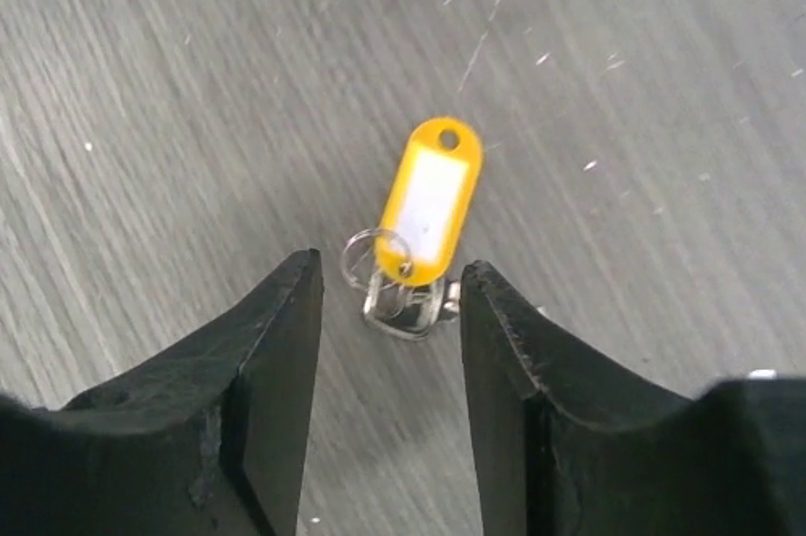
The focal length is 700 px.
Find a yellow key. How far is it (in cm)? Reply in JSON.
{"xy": [441, 159], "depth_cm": 19.0}
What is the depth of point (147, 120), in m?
0.19
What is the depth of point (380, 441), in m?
0.19
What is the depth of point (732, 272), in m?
0.21
